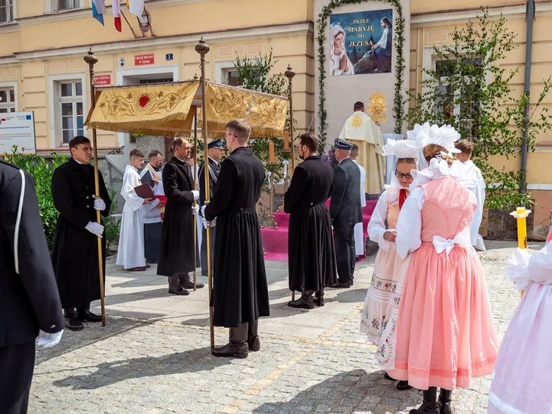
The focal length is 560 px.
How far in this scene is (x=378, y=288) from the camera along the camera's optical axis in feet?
14.4

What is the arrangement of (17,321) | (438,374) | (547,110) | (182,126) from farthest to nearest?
(547,110)
(182,126)
(438,374)
(17,321)

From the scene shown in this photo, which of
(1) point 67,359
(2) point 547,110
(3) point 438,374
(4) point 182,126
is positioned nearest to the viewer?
(3) point 438,374

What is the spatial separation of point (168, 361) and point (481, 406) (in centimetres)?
265

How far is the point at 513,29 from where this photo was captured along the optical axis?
443 inches

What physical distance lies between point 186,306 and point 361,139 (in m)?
5.84

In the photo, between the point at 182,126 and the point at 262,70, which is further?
the point at 262,70

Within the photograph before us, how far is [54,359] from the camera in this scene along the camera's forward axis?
506cm

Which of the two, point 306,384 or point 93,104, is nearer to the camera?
point 306,384

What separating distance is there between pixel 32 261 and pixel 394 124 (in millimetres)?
10357

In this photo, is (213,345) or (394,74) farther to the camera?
(394,74)

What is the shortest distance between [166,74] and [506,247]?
9580 mm

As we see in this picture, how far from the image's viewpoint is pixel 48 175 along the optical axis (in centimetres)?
1036

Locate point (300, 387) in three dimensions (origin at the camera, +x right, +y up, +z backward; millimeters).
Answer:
(187, -1386, -4272)

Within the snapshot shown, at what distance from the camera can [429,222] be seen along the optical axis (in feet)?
11.9

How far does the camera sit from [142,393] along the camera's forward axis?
4.24 m

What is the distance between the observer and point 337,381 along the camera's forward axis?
4.37 metres

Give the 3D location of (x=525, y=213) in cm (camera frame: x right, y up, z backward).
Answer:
(138, -3, -302)

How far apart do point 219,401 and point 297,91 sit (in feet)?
33.5

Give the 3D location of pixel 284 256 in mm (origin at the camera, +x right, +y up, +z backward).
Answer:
(153, -869, -9886)

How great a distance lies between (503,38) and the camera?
10.8 m

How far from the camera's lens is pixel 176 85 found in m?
5.40

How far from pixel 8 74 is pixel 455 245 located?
17.2m
